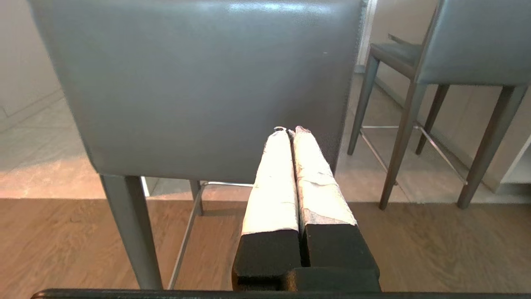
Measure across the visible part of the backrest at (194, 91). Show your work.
True size ≈ 35.9 cm
Edge pixels: (64, 91), (348, 91)
Apparent size = 348 - 64 = 284 px
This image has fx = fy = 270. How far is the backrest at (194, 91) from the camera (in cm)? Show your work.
Distance = focal length * true size / apparent size = 270 * 35.9 / 284 = 34.1 cm
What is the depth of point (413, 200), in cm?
117.8
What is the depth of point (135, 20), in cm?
28.7
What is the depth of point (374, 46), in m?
1.16
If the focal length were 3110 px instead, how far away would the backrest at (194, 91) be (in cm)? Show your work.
Distance = focal length * true size / apparent size = 3110 * 35.9 / 284 = 393.1 cm
